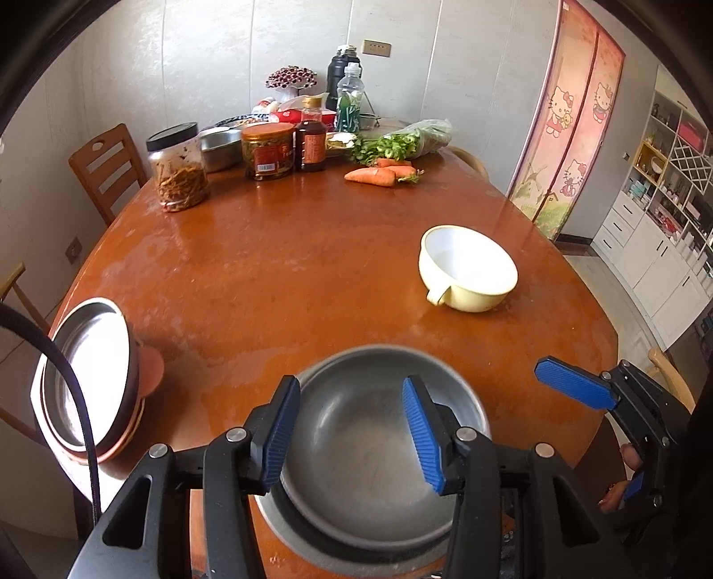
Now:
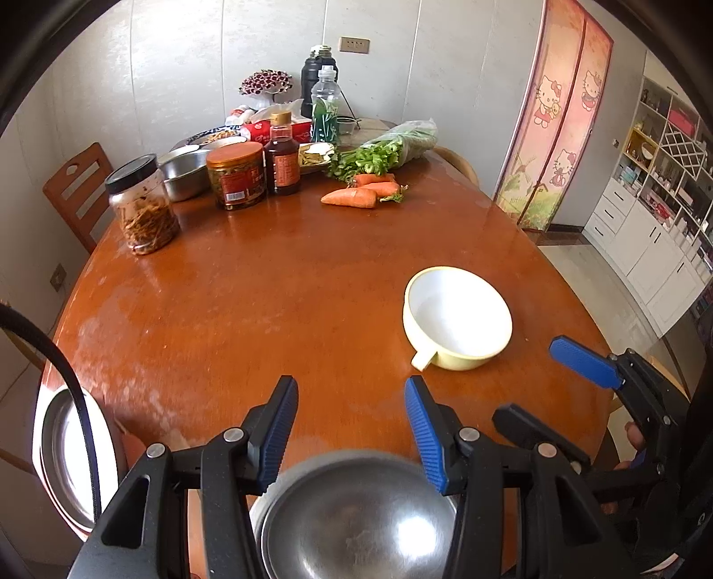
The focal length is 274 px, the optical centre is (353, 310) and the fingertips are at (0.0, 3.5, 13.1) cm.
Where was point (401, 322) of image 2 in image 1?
[417, 269]
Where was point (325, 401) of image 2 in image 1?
[346, 328]
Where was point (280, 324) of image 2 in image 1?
[306, 265]
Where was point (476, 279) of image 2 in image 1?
[484, 237]
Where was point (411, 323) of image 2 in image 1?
[427, 263]
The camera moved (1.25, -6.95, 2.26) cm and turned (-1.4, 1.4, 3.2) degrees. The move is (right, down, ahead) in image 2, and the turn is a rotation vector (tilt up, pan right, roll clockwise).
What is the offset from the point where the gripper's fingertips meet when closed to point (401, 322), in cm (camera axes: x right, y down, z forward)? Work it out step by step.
Same point in image 1: (417, 269)
Lens distortion: small
Corrected for the turn = (417, 269) rotated by (1.4, -1.4, -3.2) degrees = (408, 259)
Disparity in y = 259 - 322 = -63 px
Pixels from centre = 259 - 310 = -51 px
Depth = (focal length * move down - pixels from centre * move ahead) / disparity = (274 * (-6.95) - (-51) * 2.26) / (-63) = (-1904.3 - (-115.26)) / (-63) = -1789.04 / (-63) = 28.4 cm
Right of the camera = (x - centre x) * depth / focal length = (401 - 353) * 28.4 / 274 = 5.0 cm
Down from the camera = (y - centre y) * depth / focal length = (322 - 310) * 28.4 / 274 = 1.2 cm
From the fingertips = (right, down, depth) - fingertips = (5.0, 1.2, 28.4) - (0.0, 3.5, 13.1) = (5.0, -2.3, 15.3) cm
Between the fingers? no
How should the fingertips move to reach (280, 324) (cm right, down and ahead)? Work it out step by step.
Same point in image 1: (306, 265)
Lens distortion: small
Corrected for the turn = (306, 265) rotated by (1.4, -1.4, -3.2) degrees = (296, 261)
Disparity in y = 261 - 324 = -63 px
Pixels from centre = 261 - 310 = -49 px
Depth = (focal length * move down - pixels from centre * move ahead) / disparity = (274 * (-6.95) - (-49) * 2.26) / (-63) = (-1904.3 - (-110.74)) / (-63) = -1793.56 / (-63) = 28.5 cm
Right of the camera ~ -7.8 cm
Down from the camera ~ 1.5 cm
From the fingertips = (right, down, depth) - fingertips = (-7.8, 1.5, 28.5) - (0.0, 3.5, 13.1) = (-7.8, -2.0, 15.4) cm
Between the fingers? no
